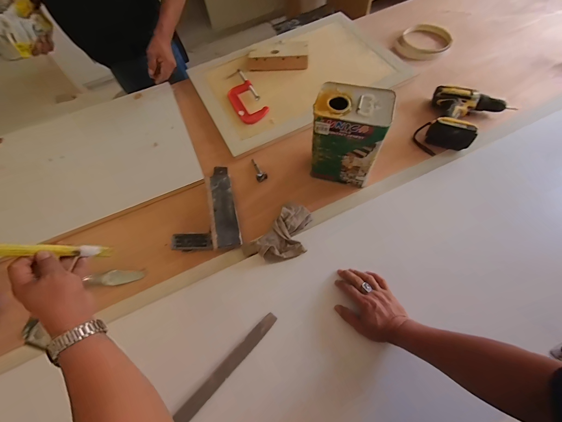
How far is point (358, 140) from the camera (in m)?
0.565
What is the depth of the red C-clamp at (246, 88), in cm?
83.9
